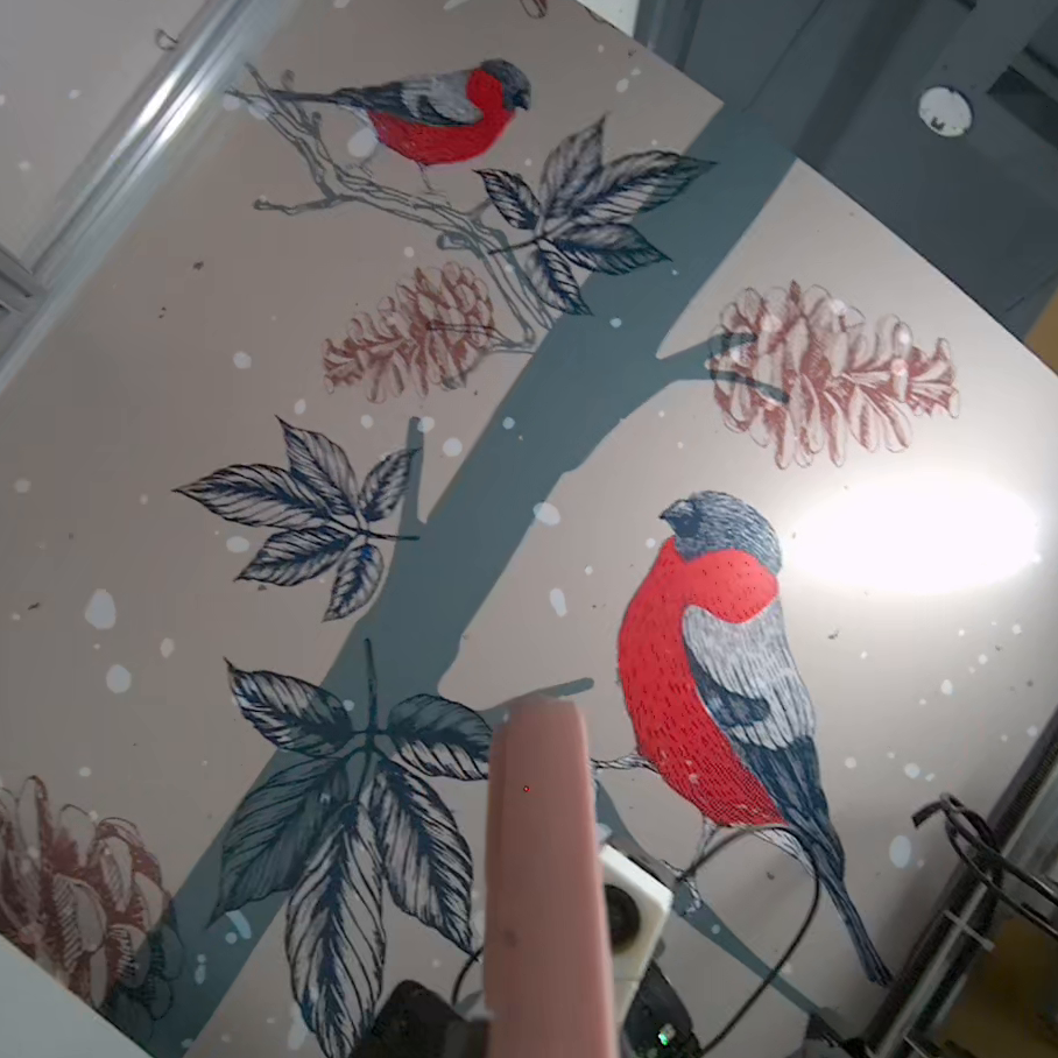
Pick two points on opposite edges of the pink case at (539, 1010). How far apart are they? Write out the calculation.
Physical span: about 1.1 cm
Opposite edges: (492, 1010), (612, 1010)
Span in pixels = 612 - 492 = 120 px
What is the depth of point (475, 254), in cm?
73.7
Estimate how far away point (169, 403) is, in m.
0.73
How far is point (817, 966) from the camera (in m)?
0.72
